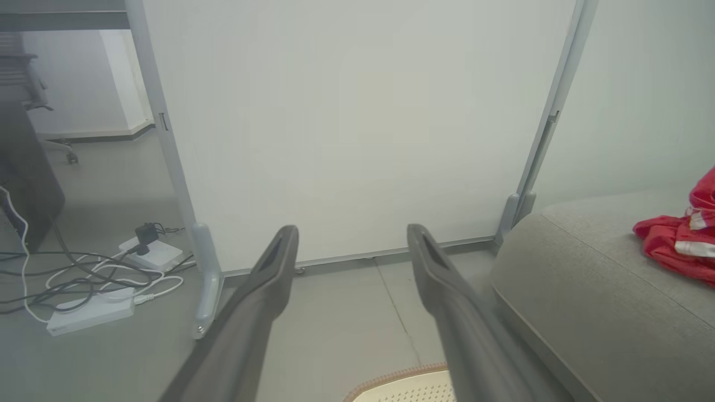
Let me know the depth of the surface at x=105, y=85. about 204.6 centimetres
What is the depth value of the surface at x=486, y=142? about 77.0 centimetres
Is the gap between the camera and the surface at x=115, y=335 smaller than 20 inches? no
